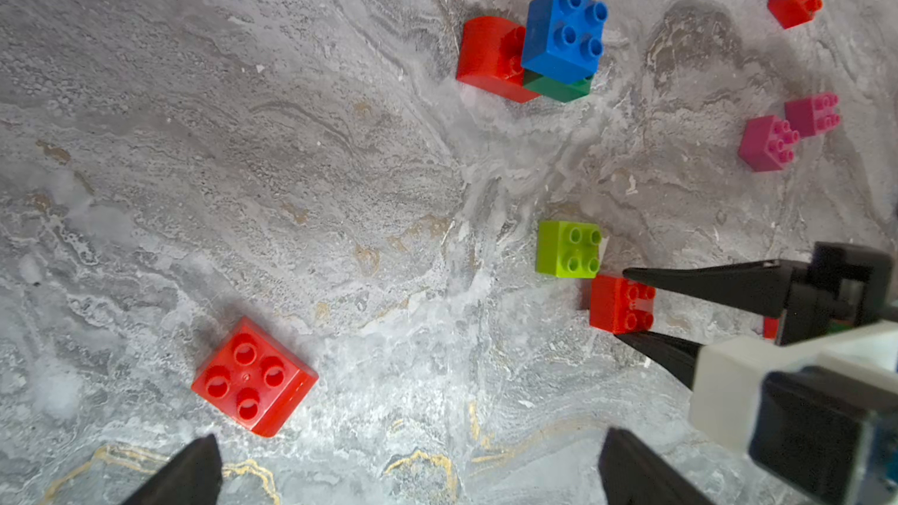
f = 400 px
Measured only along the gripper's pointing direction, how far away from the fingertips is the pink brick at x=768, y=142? roughly 0.239 meters
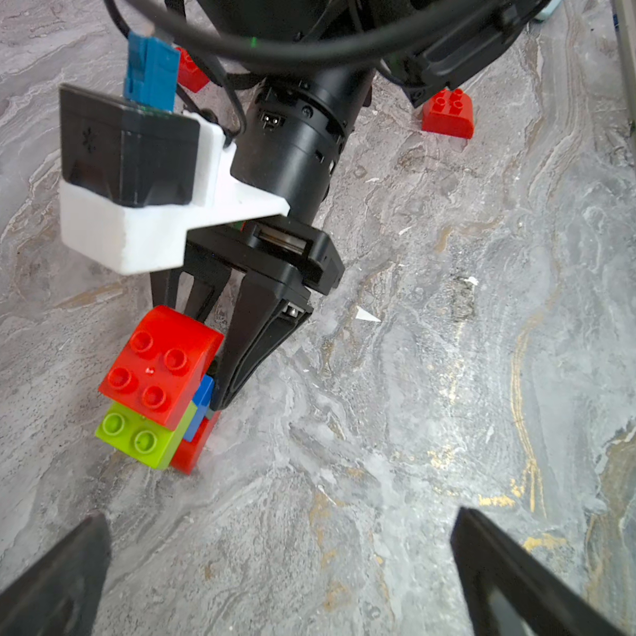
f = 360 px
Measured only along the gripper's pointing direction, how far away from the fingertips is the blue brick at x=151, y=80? roughly 0.067 meters
